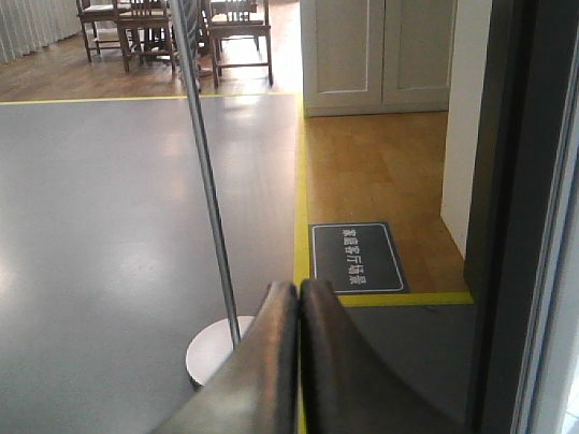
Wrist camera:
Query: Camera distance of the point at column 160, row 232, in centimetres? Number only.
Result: 205
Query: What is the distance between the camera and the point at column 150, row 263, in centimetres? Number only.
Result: 186
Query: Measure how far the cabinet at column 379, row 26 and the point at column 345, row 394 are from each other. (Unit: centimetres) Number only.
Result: 310
